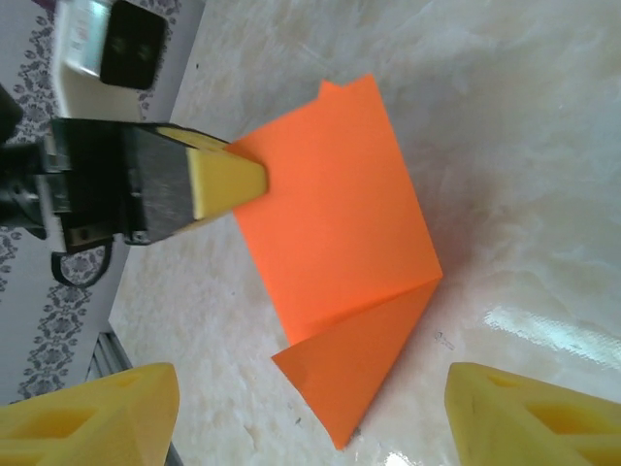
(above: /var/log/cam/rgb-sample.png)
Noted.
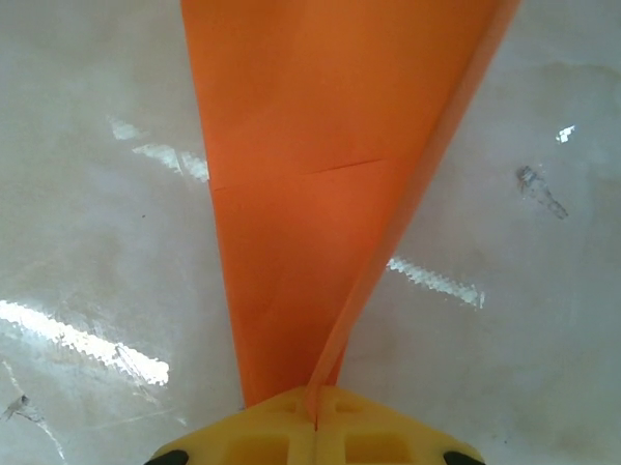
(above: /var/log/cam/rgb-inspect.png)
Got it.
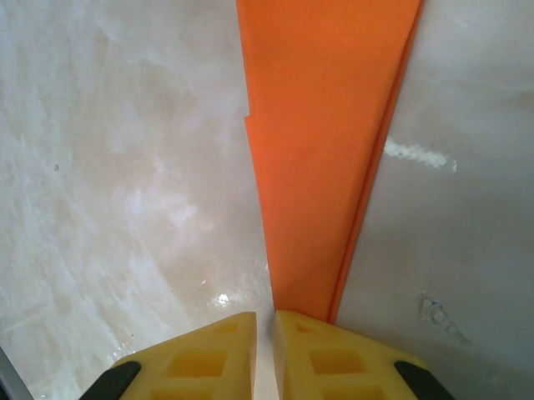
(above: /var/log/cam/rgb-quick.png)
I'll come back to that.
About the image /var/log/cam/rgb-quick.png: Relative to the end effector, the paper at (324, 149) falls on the right.
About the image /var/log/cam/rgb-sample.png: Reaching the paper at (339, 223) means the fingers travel 1.3cm right, 0.0cm up and 9.5cm forward.
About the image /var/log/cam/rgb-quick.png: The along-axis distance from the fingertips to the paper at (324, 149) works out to 0.7cm.
